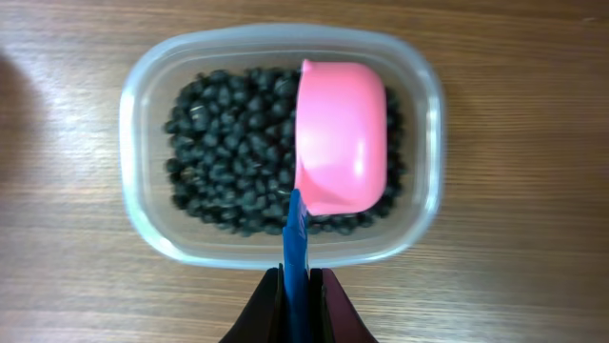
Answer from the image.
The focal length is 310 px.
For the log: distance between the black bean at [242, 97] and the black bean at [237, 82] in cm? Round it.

approx 1 centimeter

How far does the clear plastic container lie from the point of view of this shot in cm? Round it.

About 15 centimeters.

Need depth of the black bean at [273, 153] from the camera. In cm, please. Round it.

Around 17 centimeters.

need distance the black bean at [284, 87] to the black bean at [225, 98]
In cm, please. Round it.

Looks like 3 centimeters.

